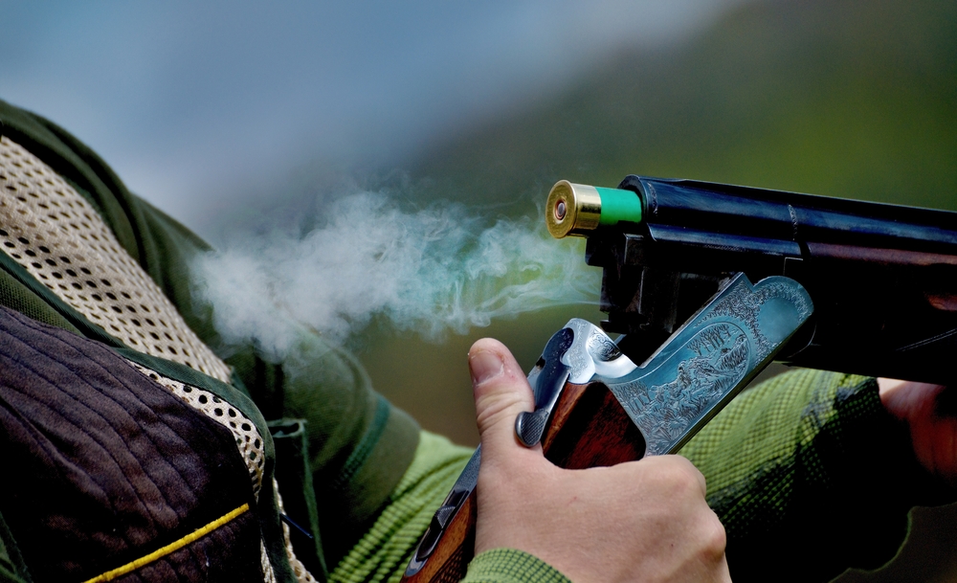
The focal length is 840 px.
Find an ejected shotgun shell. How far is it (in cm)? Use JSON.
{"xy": [588, 209], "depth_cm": 33.8}
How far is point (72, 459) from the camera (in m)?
0.30
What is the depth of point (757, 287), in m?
0.35
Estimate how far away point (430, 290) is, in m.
0.47
